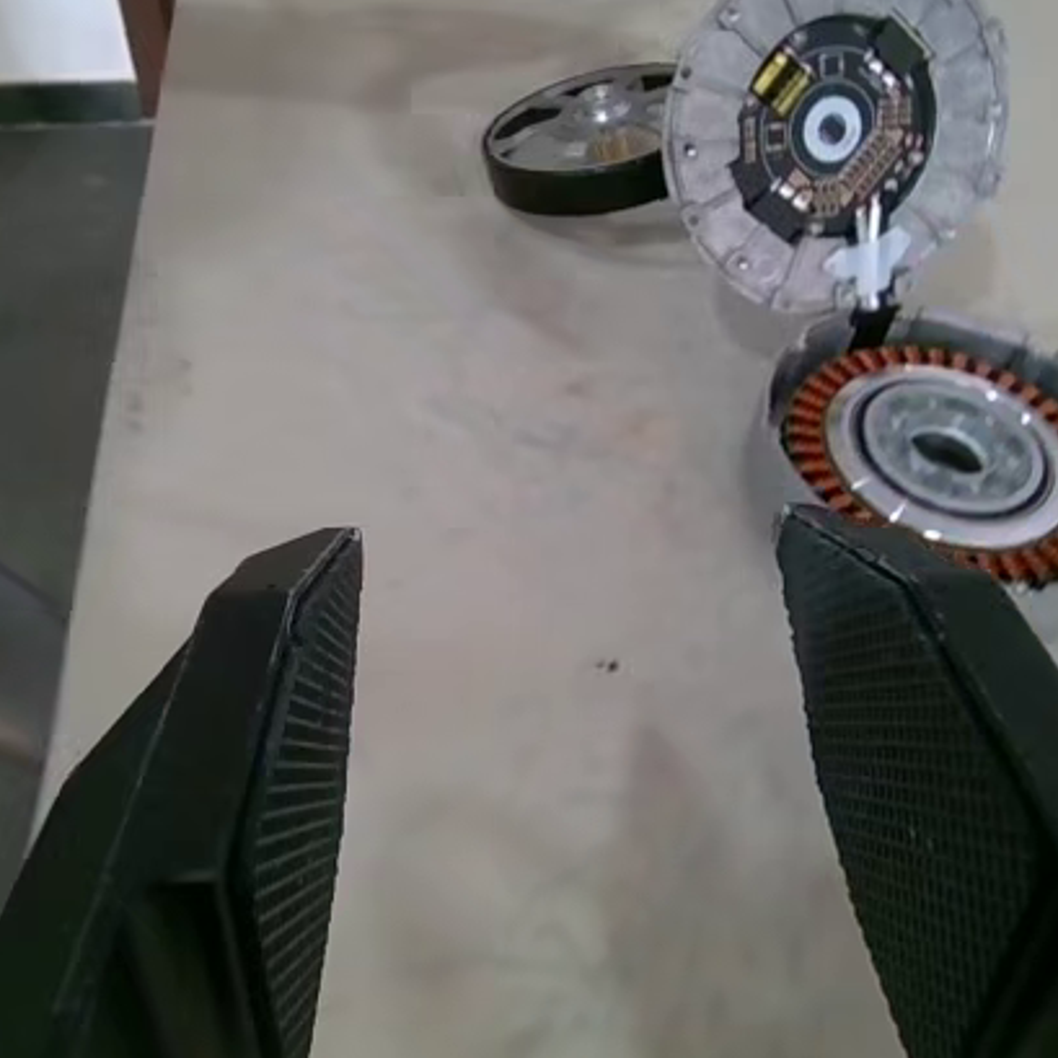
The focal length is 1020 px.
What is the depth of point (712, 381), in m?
0.286
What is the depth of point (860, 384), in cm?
26.3
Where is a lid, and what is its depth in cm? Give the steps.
Location: (836, 104)
Edges: (711, 9), (960, 224)
Span in pixels = sqrt((960 - 711)^2 + (224 - 9)^2) = 329 px
Real span: about 8.5 cm
Distance from the camera = focal length * real span / span in pixels = 1020 * 8.5 / 329 = 26.4 cm
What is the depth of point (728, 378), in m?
0.287
